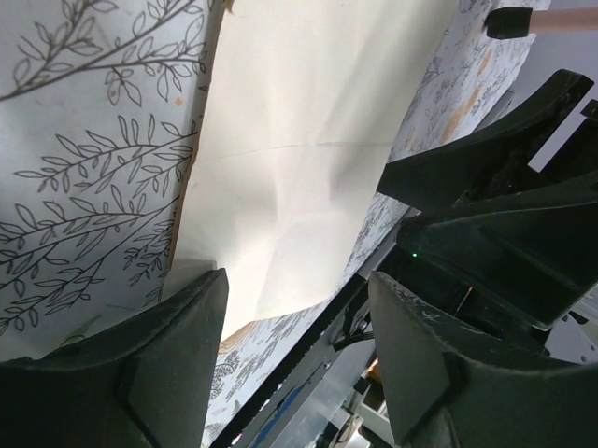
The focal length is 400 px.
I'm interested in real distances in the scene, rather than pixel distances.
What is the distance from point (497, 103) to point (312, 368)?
0.396m

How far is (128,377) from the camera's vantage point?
6.6cm

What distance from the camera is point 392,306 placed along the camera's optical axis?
108 mm

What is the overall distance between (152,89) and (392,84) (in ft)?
0.431

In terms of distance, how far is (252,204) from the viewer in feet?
0.480

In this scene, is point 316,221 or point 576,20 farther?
point 576,20

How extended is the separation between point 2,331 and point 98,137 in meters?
0.049

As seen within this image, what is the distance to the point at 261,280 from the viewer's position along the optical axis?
0.604ft

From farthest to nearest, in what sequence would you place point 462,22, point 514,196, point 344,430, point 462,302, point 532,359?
point 344,430, point 462,302, point 462,22, point 514,196, point 532,359

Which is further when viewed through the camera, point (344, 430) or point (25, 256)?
point (344, 430)

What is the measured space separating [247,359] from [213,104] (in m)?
0.163

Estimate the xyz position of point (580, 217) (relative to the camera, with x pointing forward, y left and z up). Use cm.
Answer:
(16.4, -11.6, 0.3)

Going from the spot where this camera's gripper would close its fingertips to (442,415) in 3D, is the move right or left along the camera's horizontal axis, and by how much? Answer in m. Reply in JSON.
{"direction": "right", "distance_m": 0.028}

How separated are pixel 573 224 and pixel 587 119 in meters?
0.087

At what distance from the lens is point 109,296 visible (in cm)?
11.0

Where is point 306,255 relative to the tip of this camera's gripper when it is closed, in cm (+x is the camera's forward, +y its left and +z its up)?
(6.2, -0.5, 0.4)

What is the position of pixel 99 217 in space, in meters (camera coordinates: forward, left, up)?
(0.094, 0.047, 0.002)

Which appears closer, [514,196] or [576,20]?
[514,196]

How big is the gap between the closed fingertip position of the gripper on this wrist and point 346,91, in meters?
0.076

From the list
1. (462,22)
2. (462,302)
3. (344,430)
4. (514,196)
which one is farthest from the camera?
(344,430)

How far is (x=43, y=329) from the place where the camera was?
3.81 inches

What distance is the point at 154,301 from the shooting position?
128mm

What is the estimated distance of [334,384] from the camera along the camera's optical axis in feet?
1.809

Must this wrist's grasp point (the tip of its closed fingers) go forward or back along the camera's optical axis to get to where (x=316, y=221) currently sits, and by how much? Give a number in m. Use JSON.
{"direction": "forward", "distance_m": 0.051}

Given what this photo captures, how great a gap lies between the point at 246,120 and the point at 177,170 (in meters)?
0.027

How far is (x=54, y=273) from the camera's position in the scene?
0.091 metres

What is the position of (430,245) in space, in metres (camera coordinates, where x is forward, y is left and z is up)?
(0.174, -0.057, -0.010)
